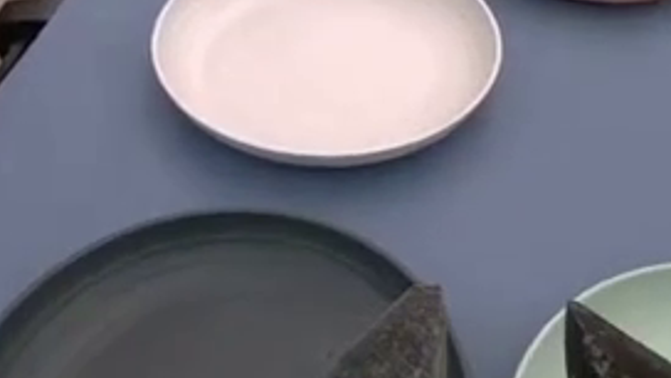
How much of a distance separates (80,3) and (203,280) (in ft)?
0.76

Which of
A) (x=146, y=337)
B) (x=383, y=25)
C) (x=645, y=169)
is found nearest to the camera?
(x=146, y=337)

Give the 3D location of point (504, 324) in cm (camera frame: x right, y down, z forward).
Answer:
(7.5, 5.9, 34.8)

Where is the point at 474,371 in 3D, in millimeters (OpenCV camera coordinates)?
(59, 76, 333)

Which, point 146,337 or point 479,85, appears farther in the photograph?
point 479,85

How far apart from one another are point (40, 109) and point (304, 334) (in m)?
0.20

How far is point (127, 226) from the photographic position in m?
0.39

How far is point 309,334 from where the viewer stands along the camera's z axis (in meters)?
0.34

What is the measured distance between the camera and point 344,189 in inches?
15.80

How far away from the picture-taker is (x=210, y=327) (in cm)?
34.2

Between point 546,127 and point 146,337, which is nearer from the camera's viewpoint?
point 146,337

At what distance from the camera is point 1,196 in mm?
395

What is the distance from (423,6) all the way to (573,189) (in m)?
0.16

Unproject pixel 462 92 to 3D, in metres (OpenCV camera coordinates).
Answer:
(0.070, -0.053, 0.435)

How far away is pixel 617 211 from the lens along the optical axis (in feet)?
1.28

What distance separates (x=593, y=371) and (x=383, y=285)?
0.856ft

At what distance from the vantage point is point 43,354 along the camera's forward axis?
0.33 metres

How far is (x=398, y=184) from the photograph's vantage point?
403mm

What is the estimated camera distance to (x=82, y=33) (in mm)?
481

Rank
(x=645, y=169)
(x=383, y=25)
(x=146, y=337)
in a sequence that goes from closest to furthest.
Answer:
(x=146, y=337)
(x=645, y=169)
(x=383, y=25)

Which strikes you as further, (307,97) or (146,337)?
(307,97)

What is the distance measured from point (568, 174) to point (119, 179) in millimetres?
226

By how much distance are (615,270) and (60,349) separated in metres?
0.24
